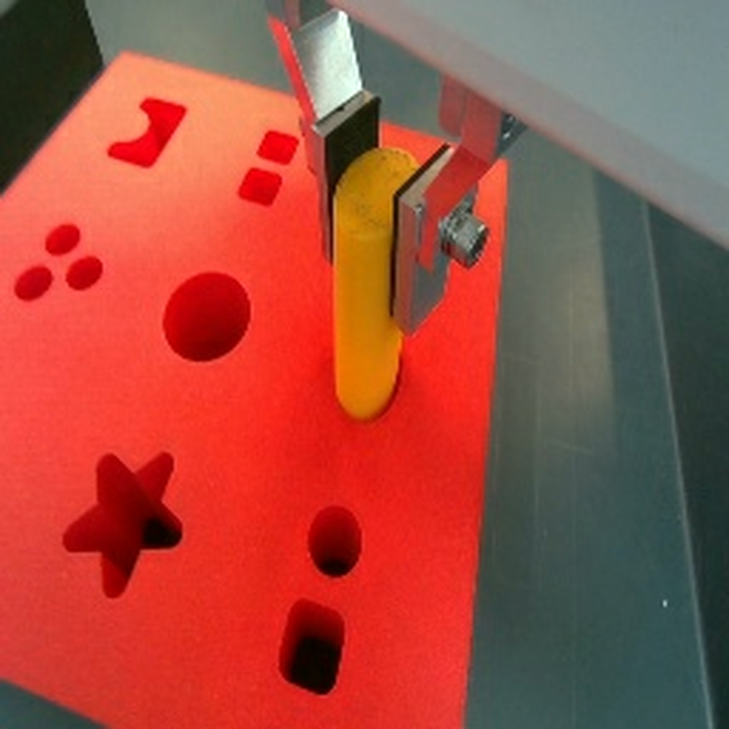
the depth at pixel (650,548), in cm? 20.1cm.
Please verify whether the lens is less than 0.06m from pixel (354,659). No.
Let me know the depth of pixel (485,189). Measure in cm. 22.4cm.
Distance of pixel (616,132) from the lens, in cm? 5.9cm.
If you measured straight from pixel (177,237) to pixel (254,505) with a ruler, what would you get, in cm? 10.3cm.
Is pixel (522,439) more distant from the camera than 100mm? Yes.
